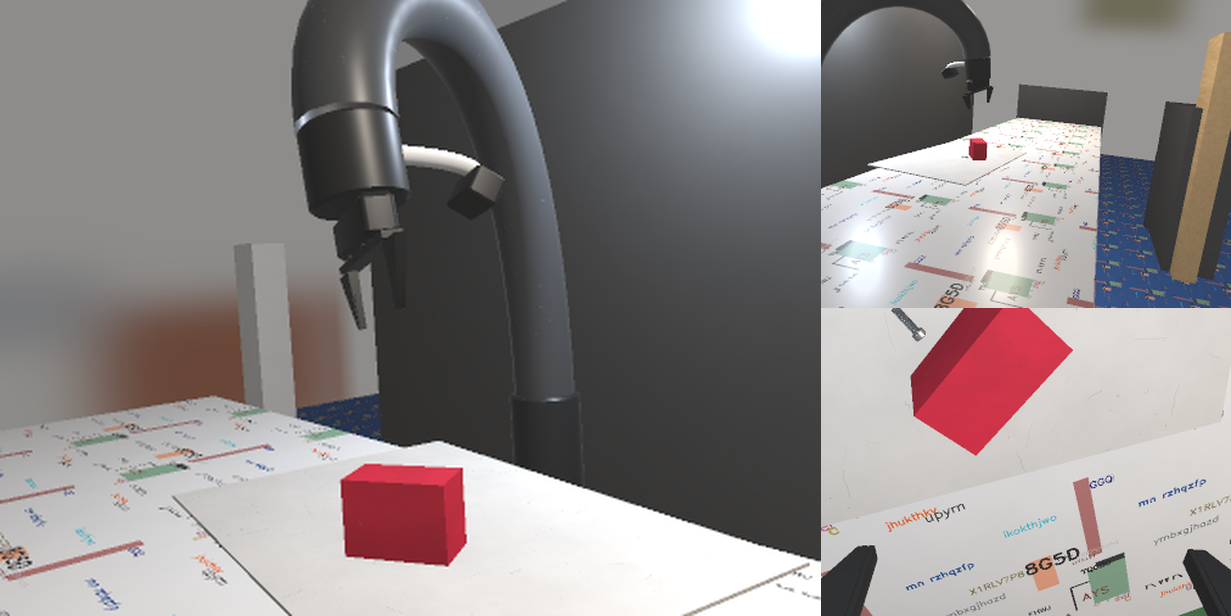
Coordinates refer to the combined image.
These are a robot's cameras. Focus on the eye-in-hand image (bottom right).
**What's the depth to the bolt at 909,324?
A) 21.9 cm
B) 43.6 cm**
A

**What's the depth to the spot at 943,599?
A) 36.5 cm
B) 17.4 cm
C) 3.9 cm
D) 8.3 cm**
A

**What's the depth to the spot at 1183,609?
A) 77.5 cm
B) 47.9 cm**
B

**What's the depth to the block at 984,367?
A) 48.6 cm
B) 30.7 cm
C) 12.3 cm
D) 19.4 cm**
D

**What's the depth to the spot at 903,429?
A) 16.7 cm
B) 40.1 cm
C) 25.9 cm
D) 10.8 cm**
C

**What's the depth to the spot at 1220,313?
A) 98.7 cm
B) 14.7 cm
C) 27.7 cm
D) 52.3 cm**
C

